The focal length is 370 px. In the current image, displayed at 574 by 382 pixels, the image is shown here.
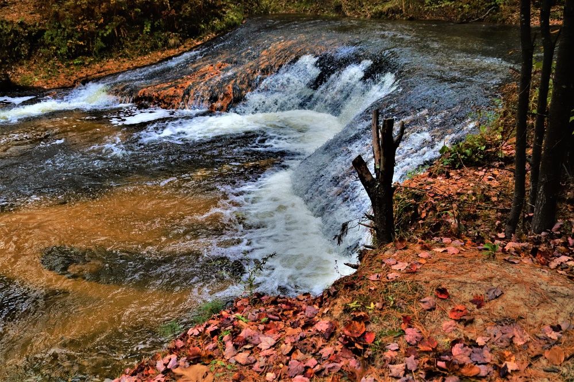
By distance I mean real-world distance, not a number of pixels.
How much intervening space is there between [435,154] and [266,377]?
13.7ft

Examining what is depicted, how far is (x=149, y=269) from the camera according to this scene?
16.7 feet

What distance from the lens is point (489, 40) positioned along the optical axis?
35.1ft

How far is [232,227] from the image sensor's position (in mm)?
6055

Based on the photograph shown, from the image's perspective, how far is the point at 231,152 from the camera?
879 centimetres

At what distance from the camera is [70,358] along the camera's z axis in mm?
3783

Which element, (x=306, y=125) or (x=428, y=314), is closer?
(x=428, y=314)

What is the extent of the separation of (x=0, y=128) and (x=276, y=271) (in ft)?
34.2

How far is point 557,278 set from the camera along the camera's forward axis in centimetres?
296

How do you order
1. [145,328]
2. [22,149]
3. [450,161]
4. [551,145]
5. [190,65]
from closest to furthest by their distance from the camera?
[551,145] → [145,328] → [450,161] → [22,149] → [190,65]

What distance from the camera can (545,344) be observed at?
2.38 meters

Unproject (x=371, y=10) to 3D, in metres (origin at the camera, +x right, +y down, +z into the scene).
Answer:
(3.84, -8.22, 16.91)

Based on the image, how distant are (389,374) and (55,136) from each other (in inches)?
420

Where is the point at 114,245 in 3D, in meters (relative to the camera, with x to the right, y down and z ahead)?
(-2.59, 0.81, 5.57)

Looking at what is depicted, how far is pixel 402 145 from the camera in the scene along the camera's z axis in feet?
20.2

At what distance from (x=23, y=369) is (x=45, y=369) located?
23cm

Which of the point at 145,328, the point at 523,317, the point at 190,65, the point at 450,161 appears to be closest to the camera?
the point at 523,317

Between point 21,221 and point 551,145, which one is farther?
point 21,221

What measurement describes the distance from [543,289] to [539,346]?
0.62 m

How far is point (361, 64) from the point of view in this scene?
9898mm

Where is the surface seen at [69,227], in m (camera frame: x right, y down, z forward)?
(-3.49, 0.60, 5.98)

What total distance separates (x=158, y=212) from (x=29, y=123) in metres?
7.68

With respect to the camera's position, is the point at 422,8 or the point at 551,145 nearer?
the point at 551,145
